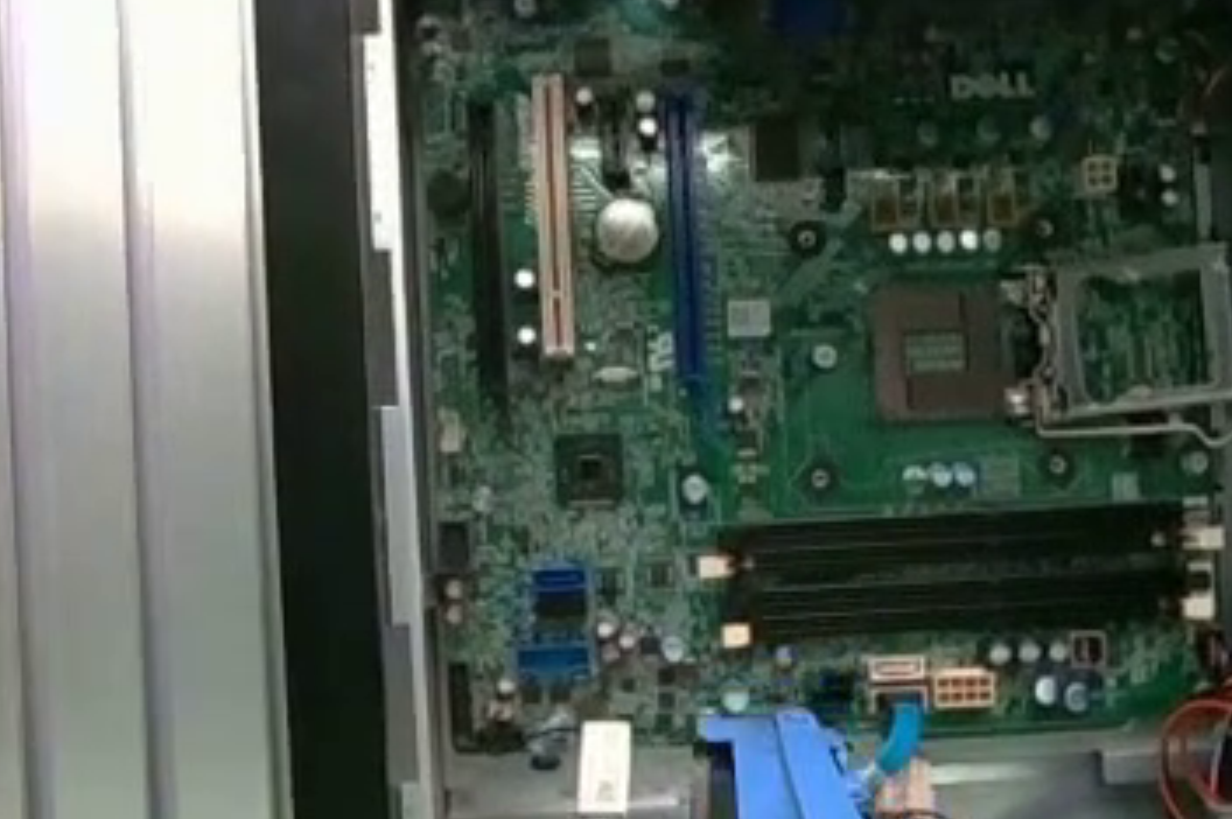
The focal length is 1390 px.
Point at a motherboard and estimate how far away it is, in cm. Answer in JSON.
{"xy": [841, 341], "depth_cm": 43.2}
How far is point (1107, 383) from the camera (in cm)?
43.2
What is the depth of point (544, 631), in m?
0.427
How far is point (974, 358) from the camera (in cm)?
43.1
